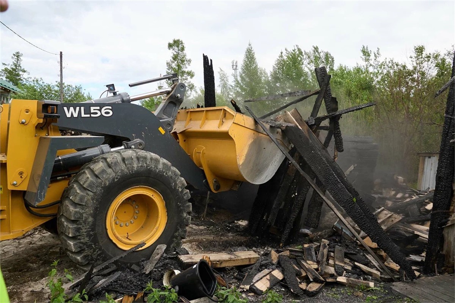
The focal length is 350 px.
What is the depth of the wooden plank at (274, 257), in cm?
444.5
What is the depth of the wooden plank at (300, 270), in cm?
415.2
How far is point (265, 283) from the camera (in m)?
3.869
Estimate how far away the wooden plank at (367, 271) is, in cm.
438.7
